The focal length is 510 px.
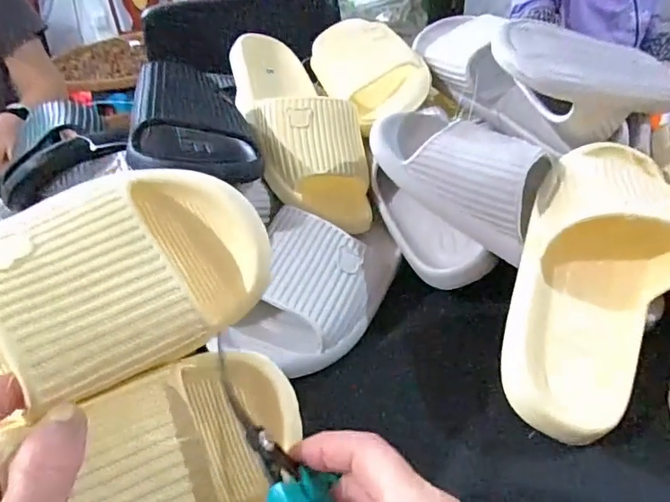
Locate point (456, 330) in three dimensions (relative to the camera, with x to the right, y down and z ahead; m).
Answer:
(0.102, 0.066, 0.428)

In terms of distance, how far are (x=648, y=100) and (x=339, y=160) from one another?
0.30 meters

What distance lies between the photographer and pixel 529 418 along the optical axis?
1.079ft

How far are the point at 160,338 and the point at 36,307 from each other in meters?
0.06

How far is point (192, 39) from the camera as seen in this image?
1.24 m

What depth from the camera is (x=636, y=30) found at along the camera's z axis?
118.5 cm

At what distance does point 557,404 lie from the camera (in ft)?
1.07

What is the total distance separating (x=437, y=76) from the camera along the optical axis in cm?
56.5

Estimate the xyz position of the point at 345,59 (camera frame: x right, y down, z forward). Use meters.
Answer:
(0.012, -0.208, 0.557)

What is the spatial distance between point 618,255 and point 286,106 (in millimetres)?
310

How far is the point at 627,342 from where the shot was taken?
35.1 centimetres

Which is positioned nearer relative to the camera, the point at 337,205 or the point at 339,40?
the point at 337,205

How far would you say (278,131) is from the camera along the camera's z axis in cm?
48.5

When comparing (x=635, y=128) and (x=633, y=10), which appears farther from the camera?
(x=633, y=10)

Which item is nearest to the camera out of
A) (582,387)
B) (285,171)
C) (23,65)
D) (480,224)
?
(582,387)

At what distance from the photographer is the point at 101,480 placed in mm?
222

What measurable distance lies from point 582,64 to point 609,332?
0.773 feet

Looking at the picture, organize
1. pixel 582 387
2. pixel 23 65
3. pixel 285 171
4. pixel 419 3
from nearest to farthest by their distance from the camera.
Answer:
1. pixel 582 387
2. pixel 285 171
3. pixel 23 65
4. pixel 419 3

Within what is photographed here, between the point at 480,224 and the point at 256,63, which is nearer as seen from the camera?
the point at 480,224

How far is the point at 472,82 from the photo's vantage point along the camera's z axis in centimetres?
51.6

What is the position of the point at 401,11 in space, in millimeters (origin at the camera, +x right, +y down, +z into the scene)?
(310, -1121, 2393)

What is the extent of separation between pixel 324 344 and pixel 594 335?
0.19 m

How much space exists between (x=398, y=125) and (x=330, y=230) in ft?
0.38
